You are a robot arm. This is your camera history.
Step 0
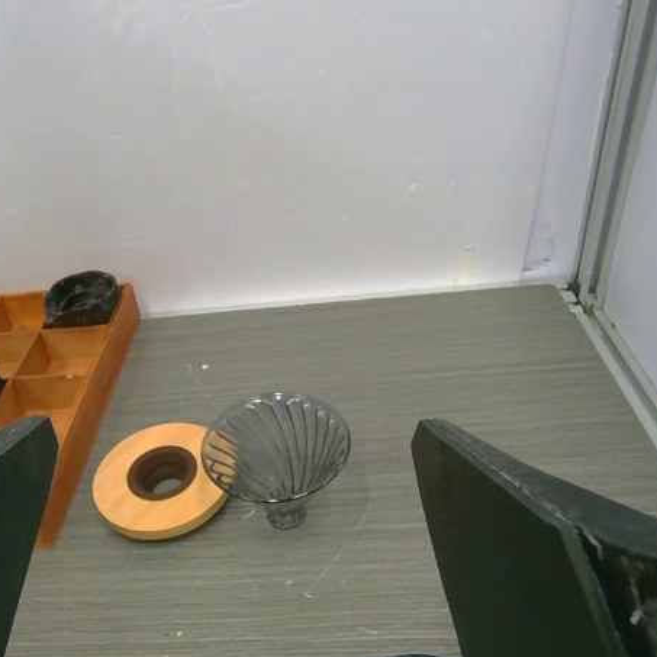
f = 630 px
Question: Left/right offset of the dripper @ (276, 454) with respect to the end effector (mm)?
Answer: right: 32 millimeters

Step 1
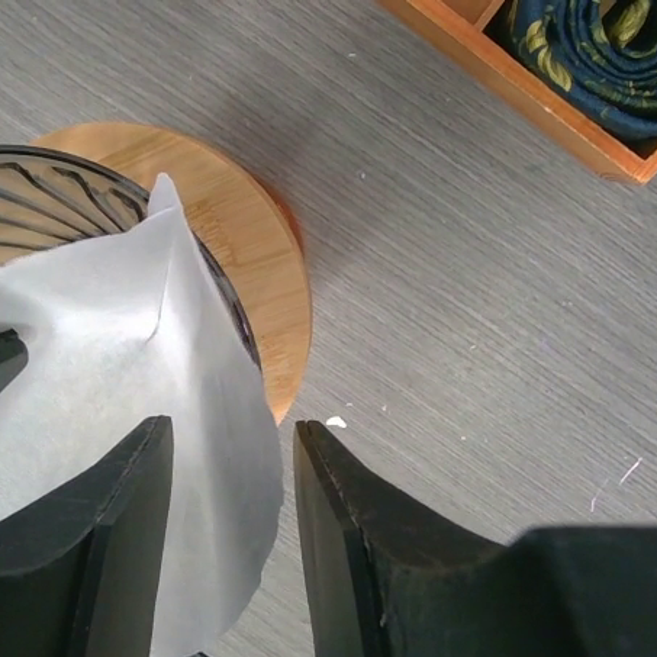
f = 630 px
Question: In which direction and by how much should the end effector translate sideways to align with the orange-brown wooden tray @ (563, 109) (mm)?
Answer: right: 125 millimeters

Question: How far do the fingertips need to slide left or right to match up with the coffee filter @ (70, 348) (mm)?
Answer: left: 37 millimeters

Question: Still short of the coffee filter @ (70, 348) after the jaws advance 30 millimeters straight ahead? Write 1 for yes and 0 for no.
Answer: 0

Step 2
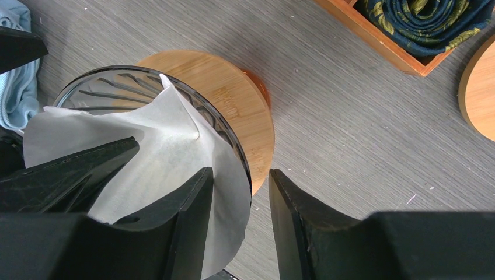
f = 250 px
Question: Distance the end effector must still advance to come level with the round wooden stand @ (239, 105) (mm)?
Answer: 37 millimeters

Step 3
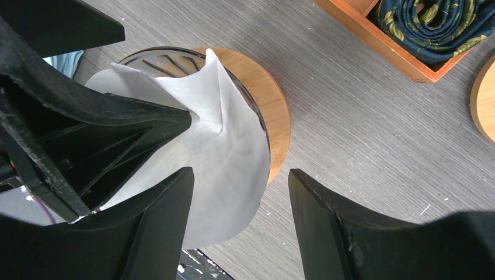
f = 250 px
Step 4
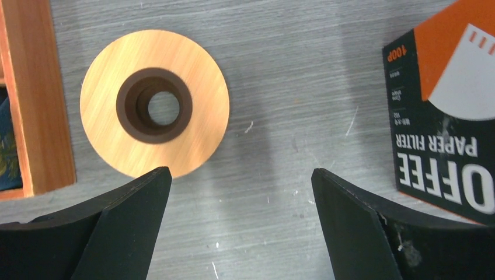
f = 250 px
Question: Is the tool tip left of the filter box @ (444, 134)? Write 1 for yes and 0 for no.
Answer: 1

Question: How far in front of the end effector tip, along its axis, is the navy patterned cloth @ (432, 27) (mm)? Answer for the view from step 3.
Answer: 142 millimeters

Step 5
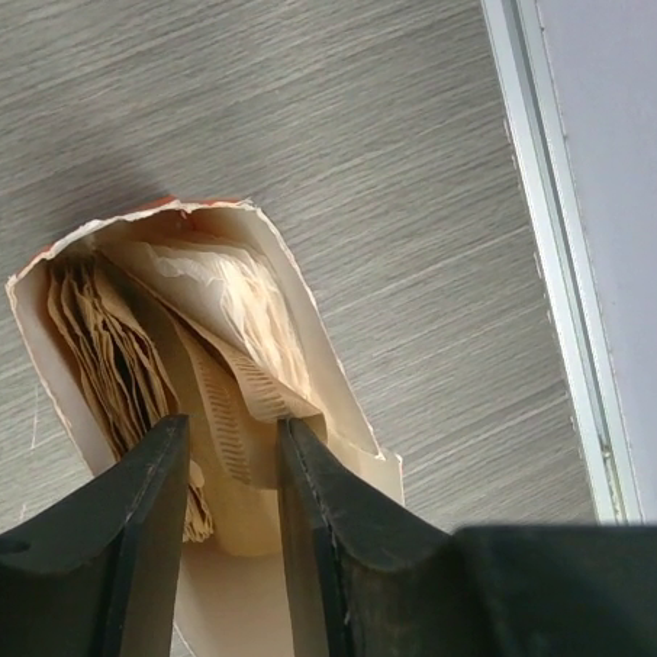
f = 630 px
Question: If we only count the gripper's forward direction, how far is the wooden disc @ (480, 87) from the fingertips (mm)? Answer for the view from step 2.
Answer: 100 millimeters

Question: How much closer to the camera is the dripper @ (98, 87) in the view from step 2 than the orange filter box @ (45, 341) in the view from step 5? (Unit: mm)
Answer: 36 millimeters

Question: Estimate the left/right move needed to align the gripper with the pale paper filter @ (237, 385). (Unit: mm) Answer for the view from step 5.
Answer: right: 2 millimeters

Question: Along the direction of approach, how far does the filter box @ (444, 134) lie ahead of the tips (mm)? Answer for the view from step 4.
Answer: 26 millimeters

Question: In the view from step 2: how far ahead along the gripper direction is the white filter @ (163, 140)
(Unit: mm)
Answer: 6 millimeters

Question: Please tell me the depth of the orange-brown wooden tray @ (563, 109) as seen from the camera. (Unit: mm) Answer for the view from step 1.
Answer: 235 millimeters

